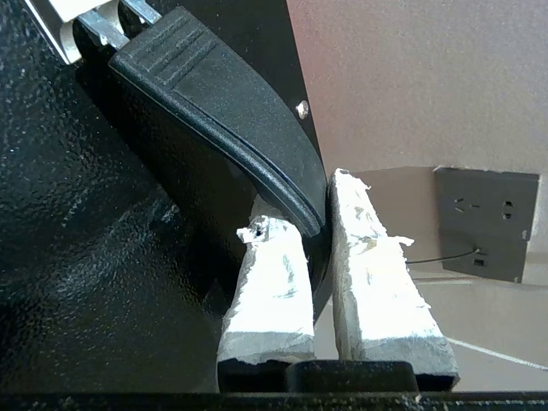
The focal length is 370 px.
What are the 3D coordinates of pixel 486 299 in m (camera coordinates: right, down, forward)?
(0.286, 0.126, 0.487)

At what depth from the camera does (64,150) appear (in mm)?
94

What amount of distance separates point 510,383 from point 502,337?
0.136 m

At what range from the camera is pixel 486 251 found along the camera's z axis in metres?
0.422

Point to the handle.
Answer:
(236, 119)

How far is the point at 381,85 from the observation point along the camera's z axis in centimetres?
33.2

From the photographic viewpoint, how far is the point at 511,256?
409 mm

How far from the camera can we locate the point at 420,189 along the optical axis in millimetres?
400

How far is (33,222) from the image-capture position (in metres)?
0.091

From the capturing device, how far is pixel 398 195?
1.383ft

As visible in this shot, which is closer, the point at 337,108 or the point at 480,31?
the point at 480,31

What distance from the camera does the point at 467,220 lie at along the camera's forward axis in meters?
0.401

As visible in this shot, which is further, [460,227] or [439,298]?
[439,298]

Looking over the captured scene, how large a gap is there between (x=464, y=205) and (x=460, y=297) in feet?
0.621

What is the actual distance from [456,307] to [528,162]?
0.288 metres

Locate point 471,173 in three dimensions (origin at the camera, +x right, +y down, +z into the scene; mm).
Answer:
(193, -31, 354)

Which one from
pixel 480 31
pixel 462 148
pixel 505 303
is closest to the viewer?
pixel 480 31

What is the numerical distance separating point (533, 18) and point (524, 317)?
1.303 ft
